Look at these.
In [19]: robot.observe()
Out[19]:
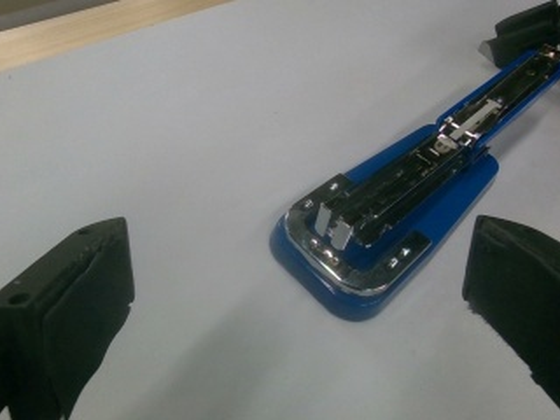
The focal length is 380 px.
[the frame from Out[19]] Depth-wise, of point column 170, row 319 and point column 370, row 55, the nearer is point column 170, row 319.
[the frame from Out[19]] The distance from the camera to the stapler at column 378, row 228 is 15.4 cm.
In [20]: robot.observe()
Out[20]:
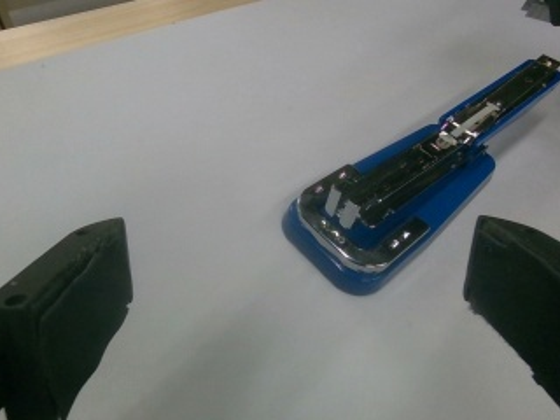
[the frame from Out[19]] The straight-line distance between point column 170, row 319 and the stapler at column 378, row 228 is 9.0 cm.
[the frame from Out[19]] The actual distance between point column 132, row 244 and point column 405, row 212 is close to 11.9 cm.
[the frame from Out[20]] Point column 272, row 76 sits 27.6 cm from the camera.
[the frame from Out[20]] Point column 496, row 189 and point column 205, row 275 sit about 17.7 cm from each other.
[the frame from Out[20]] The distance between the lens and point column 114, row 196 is 18.6 cm.
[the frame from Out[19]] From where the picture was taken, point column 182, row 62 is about 26.1 cm away.
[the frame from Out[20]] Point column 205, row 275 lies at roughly 16.5 cm from the camera.
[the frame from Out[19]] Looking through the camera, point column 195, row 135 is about 21.4 cm away.
